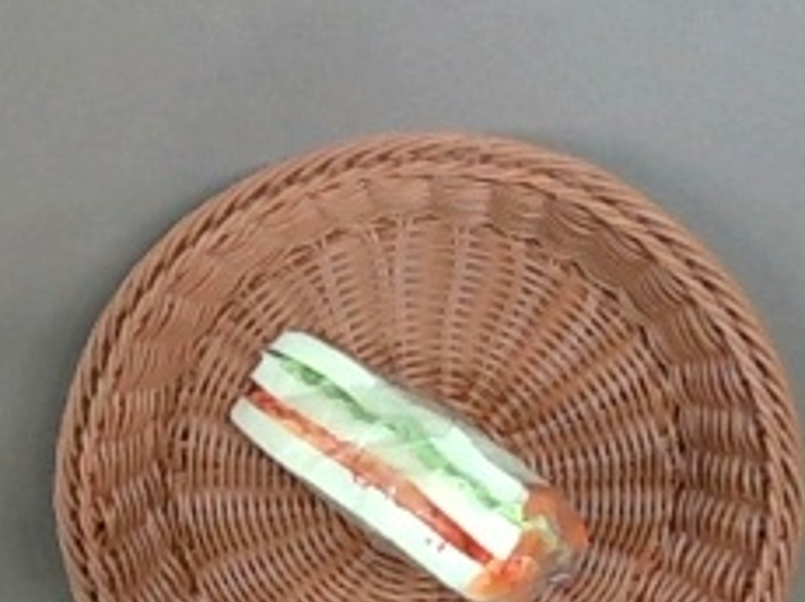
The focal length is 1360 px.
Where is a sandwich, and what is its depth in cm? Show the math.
Position in the image: (407, 467)
Edges: (366, 531), (449, 414)
Apparent size = √((449 − 366)² + (531 − 414)²) = 143 px
True size ≈ 5.3 cm
Distance from the camera = focal length × true size / apparent size = 1360 × 5.3 / 143 = 50.4 cm
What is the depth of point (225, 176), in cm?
57.2
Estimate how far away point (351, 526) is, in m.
0.586
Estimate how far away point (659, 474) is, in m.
0.569
